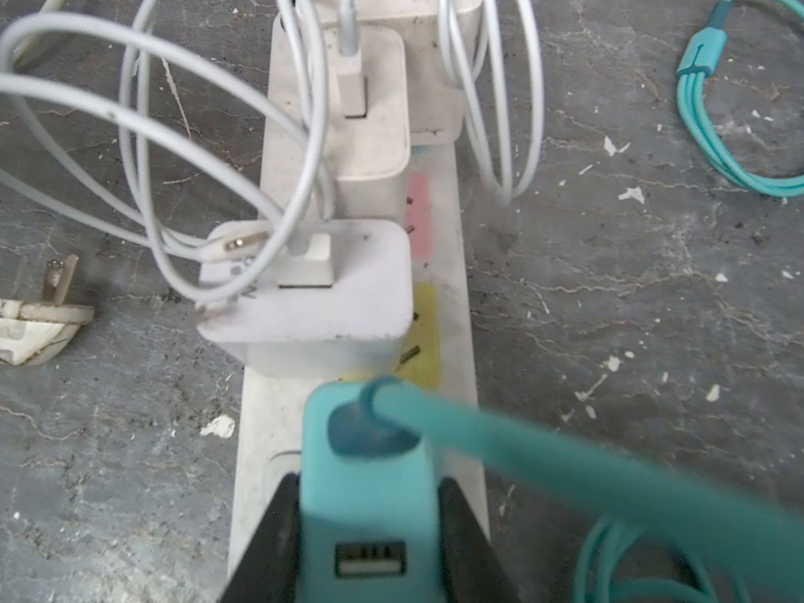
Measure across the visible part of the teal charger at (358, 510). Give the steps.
Real size ≈ 2.5 cm
Edges: (299, 510), (438, 510)
Apparent size = 438 - 299 = 139 px
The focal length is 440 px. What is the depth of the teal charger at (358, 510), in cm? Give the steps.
Depth = focal length · real size / apparent size = 440 · 2.5 / 139 = 7.9 cm
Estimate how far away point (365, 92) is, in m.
0.106
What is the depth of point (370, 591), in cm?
7.4
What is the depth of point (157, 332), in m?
0.185
